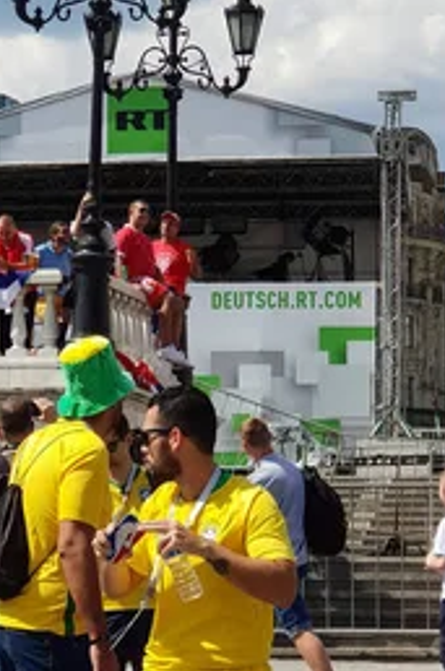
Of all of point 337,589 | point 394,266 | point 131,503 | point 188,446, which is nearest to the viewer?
point 188,446

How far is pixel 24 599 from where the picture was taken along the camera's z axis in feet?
26.5

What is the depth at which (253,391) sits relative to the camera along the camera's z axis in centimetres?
6390

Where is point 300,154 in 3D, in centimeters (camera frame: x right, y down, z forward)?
(206, -478, 6837)

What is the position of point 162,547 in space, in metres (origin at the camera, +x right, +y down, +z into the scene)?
(-0.16, 0.56, 6.77)

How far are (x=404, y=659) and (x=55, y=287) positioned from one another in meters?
4.31

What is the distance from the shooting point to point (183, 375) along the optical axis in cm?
2475

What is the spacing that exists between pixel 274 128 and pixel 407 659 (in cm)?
4841

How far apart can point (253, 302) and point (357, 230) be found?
5.60 metres

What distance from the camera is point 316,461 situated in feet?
120

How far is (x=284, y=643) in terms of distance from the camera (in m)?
21.4

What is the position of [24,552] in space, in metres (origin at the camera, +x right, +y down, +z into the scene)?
(-0.62, 0.68, 8.07)

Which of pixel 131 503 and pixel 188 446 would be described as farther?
pixel 131 503

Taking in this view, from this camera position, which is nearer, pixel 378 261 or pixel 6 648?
pixel 6 648

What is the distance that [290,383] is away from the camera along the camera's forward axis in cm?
6381

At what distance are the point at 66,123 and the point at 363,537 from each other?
42.1m

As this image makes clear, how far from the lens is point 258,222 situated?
230 feet

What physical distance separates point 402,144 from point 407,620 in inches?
1783

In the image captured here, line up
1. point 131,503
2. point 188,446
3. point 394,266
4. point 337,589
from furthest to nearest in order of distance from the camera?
point 394,266, point 337,589, point 131,503, point 188,446

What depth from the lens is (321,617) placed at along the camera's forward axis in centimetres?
2187

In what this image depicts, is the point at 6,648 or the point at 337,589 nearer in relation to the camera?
the point at 6,648

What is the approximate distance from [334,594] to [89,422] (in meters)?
14.2

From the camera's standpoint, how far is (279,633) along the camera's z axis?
21.1 m
